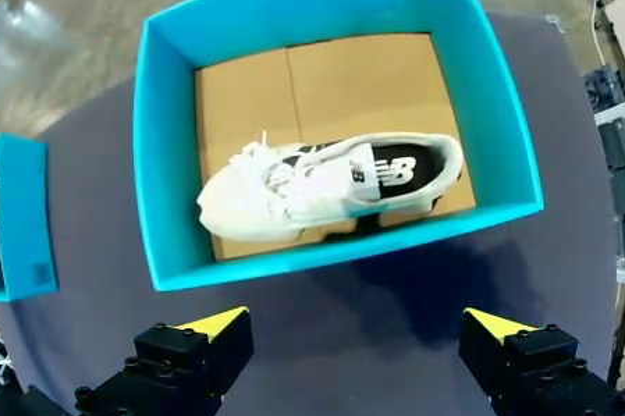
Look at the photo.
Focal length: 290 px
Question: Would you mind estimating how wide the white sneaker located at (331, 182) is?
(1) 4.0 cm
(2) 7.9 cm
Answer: 2

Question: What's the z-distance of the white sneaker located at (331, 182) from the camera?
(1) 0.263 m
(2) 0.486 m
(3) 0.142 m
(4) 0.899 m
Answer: 1

